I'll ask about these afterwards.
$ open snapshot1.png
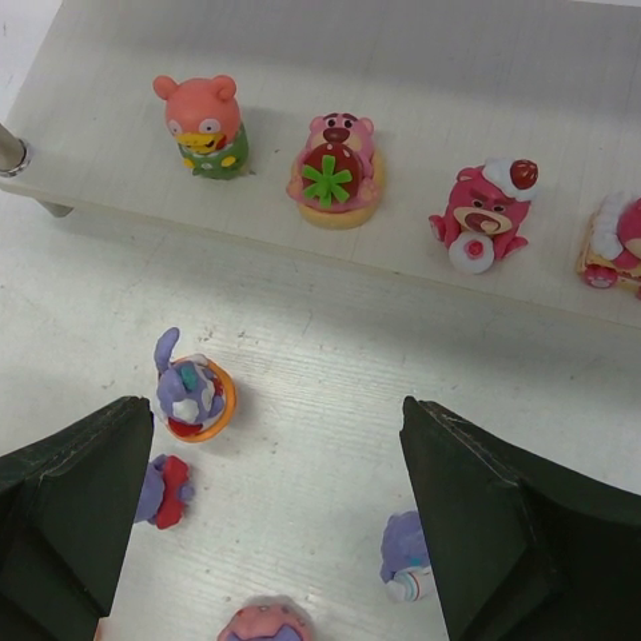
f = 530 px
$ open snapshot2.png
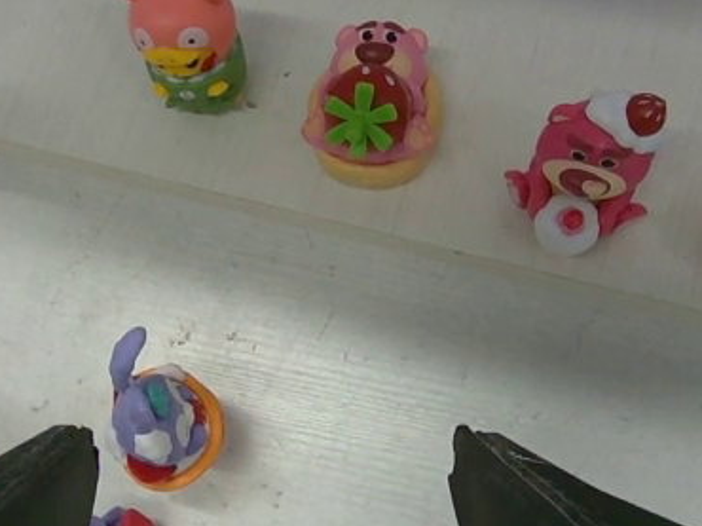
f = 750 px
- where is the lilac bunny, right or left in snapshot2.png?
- Left.
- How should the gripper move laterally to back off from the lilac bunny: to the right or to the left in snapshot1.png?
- Right.
